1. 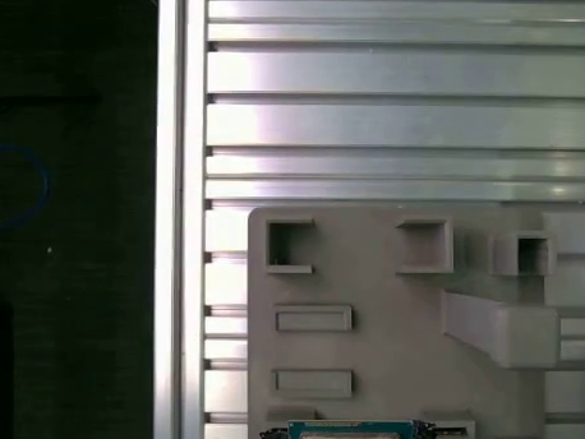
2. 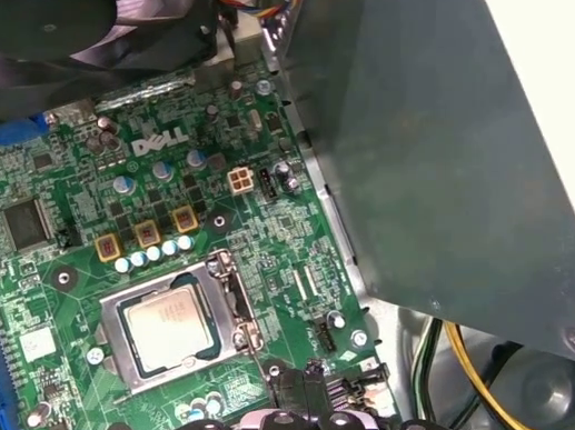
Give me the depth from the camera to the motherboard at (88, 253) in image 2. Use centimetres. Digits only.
20.2
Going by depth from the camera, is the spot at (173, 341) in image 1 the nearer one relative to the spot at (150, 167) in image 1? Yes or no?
yes
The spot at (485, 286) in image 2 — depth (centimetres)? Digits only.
12.0
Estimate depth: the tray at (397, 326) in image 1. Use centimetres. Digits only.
36.2
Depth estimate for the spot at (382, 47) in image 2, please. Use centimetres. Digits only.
12.6
